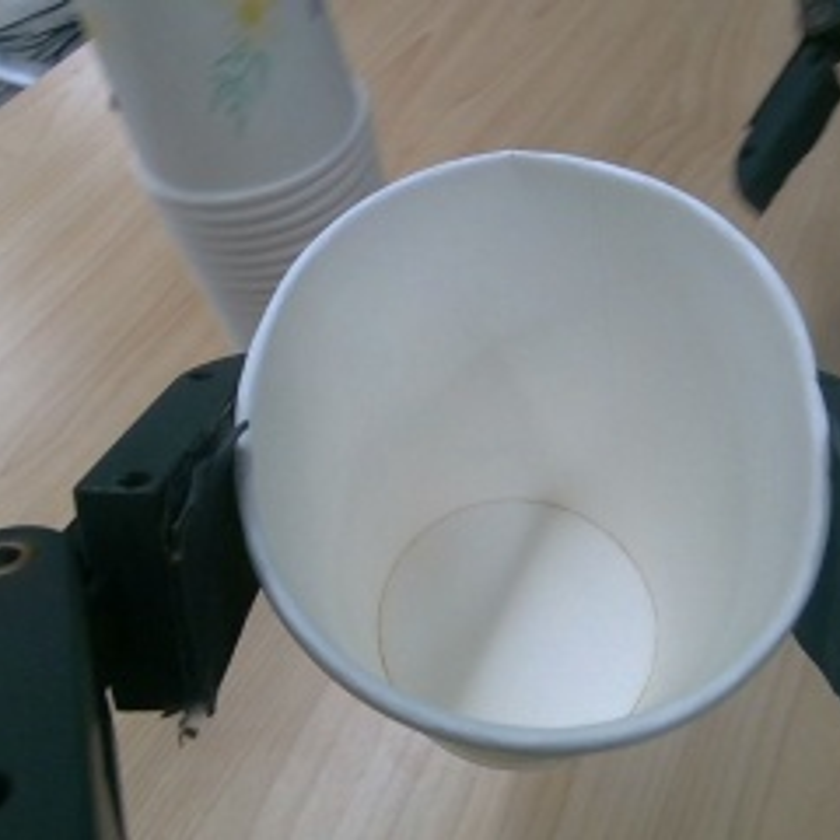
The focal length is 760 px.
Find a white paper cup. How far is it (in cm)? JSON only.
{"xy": [533, 467], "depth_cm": 15.3}
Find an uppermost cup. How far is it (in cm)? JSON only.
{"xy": [229, 75], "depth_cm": 18.7}
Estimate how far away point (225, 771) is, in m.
0.217
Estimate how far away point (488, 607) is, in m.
0.144
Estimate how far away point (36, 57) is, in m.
1.662
